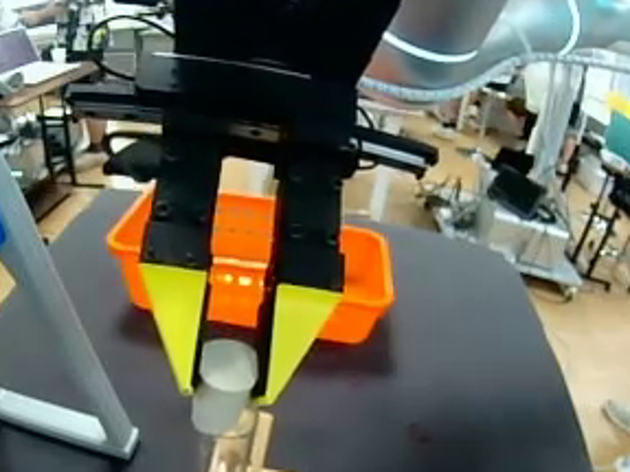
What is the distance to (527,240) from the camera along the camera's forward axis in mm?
2118

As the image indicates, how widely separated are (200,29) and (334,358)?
0.377m

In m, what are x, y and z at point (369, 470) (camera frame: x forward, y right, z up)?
(0.359, 0.054, -0.194)

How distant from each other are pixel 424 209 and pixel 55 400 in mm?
2588

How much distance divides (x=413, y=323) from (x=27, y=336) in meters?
0.441

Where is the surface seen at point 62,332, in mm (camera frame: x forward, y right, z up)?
(262, -160, -58)

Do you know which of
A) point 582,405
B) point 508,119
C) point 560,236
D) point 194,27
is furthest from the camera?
point 508,119

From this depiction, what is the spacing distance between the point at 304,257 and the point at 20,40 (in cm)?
240.4

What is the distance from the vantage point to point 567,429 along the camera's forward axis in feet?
1.430

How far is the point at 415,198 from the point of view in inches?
113.68

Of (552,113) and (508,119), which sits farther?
(508,119)

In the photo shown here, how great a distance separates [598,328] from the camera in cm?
205.7

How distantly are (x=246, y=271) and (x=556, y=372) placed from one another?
401mm

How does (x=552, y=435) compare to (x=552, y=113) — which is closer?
(x=552, y=435)

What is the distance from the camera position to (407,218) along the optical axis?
2600 mm

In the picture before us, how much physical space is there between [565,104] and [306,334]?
8.071 ft

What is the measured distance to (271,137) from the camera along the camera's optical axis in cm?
18.1

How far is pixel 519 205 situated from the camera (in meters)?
2.149

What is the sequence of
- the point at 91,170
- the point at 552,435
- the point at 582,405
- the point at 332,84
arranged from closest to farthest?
the point at 332,84 < the point at 552,435 < the point at 582,405 < the point at 91,170

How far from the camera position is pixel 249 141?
0.597ft

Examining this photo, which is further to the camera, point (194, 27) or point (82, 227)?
point (82, 227)

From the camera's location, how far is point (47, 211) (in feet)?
7.098

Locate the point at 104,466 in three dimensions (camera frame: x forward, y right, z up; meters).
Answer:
(0.312, -0.166, -0.183)
